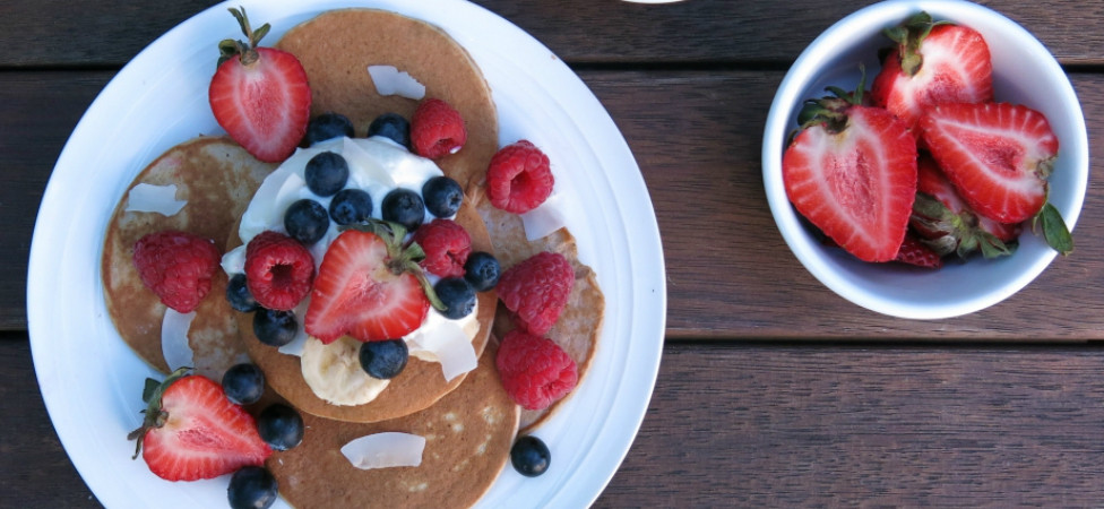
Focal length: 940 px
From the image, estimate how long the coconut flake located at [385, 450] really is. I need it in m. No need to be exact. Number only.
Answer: 0.03
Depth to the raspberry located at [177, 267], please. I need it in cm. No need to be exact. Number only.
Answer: 30
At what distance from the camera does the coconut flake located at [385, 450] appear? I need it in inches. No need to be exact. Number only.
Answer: 13
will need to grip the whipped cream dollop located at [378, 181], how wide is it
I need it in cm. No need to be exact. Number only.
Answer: 7
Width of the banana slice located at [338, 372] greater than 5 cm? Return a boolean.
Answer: false
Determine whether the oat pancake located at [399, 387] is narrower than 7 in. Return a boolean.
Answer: true
